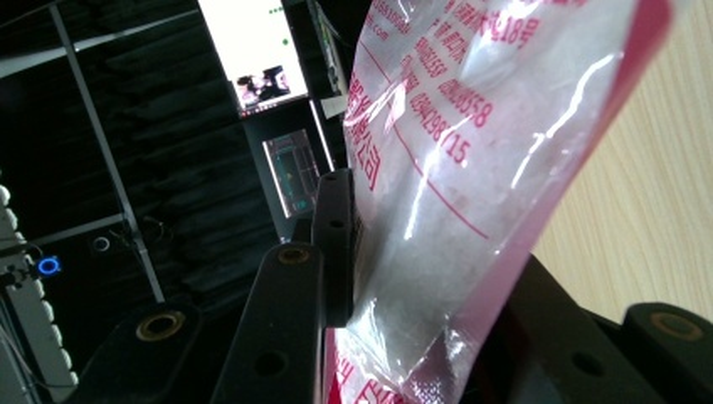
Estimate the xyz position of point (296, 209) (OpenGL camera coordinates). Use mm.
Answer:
(-362, -43, -2221)

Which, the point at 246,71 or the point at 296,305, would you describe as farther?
the point at 246,71

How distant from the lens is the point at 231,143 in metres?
2.927

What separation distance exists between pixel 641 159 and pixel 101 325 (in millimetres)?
4023

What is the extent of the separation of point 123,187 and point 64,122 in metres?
0.735

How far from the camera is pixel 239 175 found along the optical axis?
2962 mm

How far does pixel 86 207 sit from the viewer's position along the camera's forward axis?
121.44 inches

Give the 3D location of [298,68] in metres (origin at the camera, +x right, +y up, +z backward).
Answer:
(-0.319, 0.739, -2.007)

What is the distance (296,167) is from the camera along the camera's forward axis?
2.165m

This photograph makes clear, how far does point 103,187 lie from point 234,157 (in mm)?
1181

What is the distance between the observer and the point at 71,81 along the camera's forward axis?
2973 millimetres

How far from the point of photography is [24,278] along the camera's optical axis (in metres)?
1.973

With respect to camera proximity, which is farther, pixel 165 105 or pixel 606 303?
pixel 165 105

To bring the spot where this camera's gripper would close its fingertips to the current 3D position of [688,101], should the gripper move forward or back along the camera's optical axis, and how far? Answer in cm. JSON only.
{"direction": "forward", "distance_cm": 10.4}

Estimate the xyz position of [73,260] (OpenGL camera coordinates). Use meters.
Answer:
(-2.445, -0.497, -3.123)

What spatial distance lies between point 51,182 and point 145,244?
3.153ft

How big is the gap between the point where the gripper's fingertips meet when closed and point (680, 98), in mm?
229

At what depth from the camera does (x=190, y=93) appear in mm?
2908

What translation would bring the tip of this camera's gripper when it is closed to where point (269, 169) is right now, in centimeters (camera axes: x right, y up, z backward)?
(-52.7, 20.6, -207.0)

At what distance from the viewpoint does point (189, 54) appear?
289.5 cm

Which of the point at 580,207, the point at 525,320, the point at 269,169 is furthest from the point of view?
the point at 269,169

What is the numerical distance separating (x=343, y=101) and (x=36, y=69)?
9.737 ft

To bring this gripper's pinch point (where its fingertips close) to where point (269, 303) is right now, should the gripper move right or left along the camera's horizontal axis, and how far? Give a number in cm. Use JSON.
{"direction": "left", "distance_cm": 2.4}

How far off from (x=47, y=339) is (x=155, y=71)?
250.5 centimetres

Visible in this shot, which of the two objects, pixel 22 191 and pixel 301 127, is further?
pixel 22 191

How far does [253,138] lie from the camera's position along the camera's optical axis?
2.155 m

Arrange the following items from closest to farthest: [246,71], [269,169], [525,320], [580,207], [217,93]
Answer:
1. [525,320]
2. [580,207]
3. [246,71]
4. [269,169]
5. [217,93]
